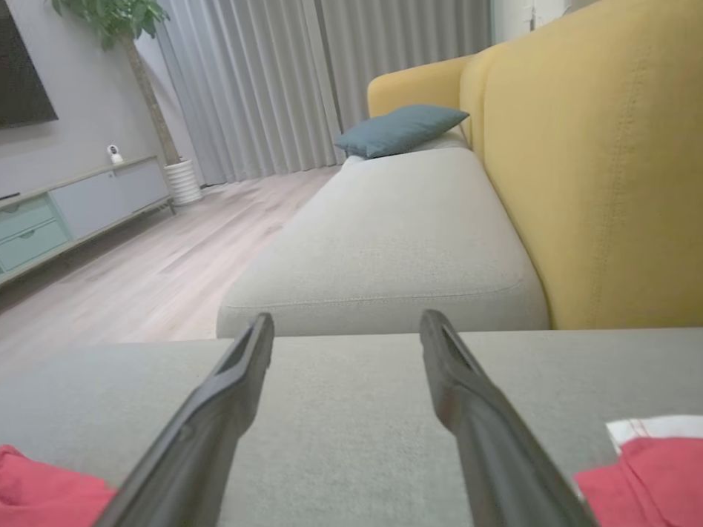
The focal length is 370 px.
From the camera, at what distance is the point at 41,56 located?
2425 mm

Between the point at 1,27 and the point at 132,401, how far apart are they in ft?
9.90

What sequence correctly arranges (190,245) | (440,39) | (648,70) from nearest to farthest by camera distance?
(648,70) → (190,245) → (440,39)

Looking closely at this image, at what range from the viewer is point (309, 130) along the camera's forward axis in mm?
3702

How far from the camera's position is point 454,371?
81 millimetres

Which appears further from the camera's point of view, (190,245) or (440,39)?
(440,39)

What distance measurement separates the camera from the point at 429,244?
25.39 inches

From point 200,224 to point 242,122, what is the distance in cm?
164.1

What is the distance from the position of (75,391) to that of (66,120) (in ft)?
9.73

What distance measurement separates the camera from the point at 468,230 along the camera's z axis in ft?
2.24

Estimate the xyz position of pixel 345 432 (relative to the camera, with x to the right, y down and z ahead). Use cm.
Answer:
(-0.4, 13.5, 28.1)

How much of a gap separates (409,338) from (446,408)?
1.145ft

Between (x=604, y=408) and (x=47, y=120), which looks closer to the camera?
(x=604, y=408)

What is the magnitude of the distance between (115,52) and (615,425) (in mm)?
3977

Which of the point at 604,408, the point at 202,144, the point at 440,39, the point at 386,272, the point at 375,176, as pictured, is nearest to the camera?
the point at 604,408

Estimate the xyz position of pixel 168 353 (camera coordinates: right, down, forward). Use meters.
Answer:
(-0.241, 0.119, 0.465)

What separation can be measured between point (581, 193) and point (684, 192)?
0.10m

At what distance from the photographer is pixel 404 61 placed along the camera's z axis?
3318 millimetres

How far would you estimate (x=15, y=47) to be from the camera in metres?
2.20

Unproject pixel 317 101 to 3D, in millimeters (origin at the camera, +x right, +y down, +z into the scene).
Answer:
(-330, -1532, 3574)

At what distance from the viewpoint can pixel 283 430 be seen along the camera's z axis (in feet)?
0.97

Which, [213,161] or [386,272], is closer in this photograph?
[386,272]

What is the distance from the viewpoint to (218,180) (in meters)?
4.13
